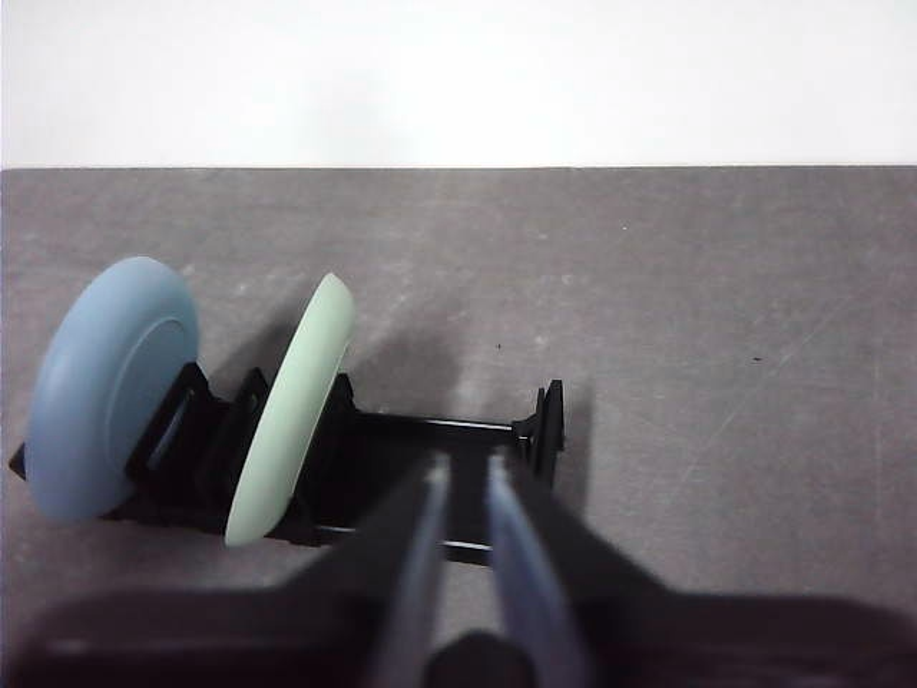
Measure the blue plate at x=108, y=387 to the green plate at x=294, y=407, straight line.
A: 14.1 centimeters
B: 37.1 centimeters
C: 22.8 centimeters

A

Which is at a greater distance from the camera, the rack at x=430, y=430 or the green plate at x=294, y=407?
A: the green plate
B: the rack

B

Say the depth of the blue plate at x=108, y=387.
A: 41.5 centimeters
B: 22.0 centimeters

A

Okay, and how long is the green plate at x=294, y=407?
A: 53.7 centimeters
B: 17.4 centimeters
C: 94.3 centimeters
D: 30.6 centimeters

B

